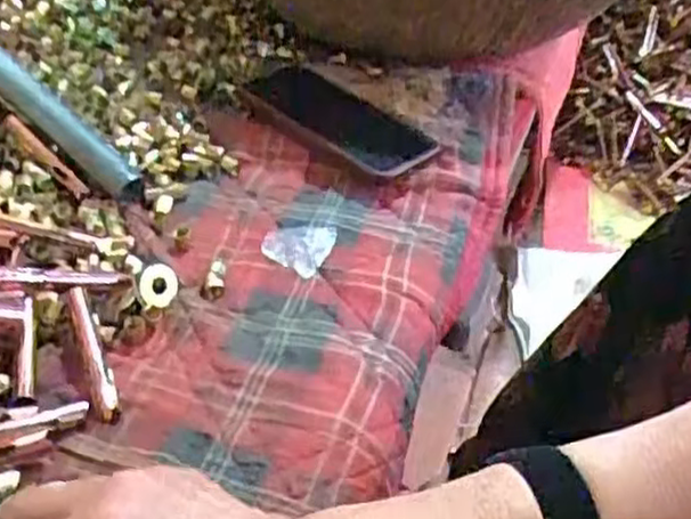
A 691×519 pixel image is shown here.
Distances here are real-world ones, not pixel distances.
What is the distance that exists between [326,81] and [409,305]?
23.9 cm

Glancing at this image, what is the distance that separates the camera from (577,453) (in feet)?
1.087

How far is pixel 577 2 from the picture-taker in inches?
27.73

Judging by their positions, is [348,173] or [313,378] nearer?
[313,378]

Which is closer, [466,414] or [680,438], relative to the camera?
[680,438]

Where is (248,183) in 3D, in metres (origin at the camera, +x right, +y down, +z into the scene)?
(-0.071, -0.056, 0.601)

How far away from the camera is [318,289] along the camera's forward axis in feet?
1.691

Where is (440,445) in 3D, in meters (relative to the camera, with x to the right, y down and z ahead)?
(0.120, 0.234, 1.043)

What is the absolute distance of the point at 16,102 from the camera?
1.931ft

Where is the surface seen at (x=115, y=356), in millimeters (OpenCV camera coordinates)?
(-127, 53, 459)

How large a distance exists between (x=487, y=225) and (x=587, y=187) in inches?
44.24

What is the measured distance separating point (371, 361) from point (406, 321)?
0.135ft

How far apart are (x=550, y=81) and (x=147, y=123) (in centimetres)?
42.4

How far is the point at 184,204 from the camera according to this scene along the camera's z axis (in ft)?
1.866

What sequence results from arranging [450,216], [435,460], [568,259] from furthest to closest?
[568,259]
[435,460]
[450,216]

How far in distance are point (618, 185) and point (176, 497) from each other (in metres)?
1.436

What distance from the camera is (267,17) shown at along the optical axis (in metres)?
0.742

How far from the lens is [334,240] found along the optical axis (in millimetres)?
553

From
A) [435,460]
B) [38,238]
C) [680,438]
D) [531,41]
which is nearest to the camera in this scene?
[680,438]

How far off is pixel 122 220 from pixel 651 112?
56.05 inches

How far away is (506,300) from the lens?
126.9cm

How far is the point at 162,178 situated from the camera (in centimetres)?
58.3
